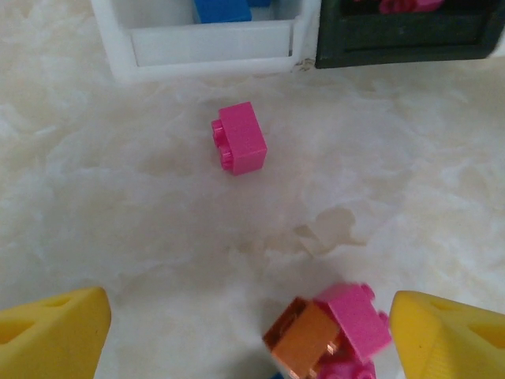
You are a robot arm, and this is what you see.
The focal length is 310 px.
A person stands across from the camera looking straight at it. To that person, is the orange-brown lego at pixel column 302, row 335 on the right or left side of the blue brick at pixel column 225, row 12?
left

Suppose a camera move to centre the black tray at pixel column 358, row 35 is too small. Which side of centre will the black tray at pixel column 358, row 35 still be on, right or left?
right

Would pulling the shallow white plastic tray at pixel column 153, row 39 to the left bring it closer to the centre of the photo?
no

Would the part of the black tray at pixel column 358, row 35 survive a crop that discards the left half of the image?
yes

